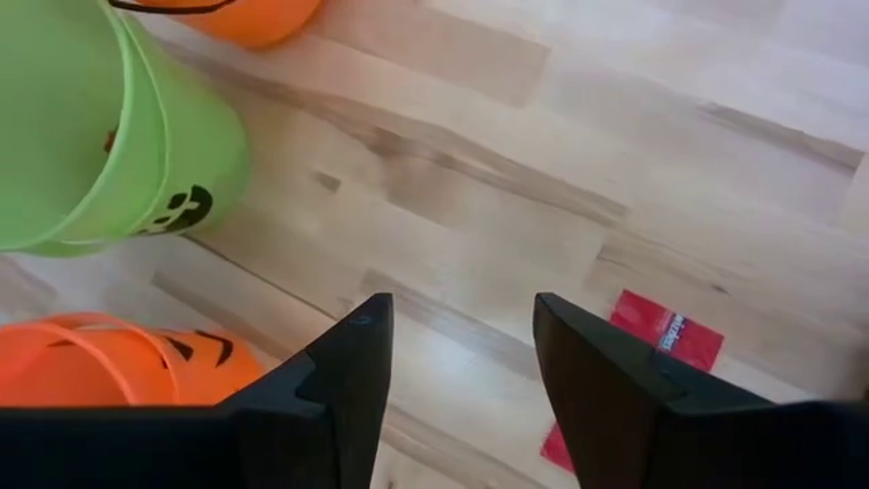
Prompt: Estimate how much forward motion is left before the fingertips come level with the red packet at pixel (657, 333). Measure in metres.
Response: 0.125 metres.

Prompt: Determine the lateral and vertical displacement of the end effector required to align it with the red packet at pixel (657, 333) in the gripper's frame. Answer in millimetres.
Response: Right 119 millimetres, down 82 millimetres.

